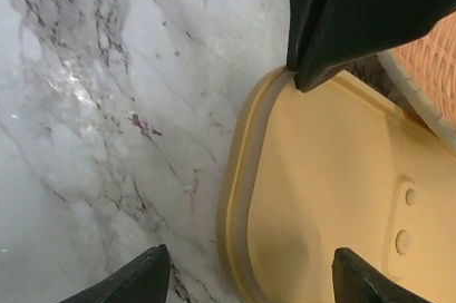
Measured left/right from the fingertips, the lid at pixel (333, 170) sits 32 mm to the right.
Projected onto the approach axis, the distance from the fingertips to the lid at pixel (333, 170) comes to 37 mm.
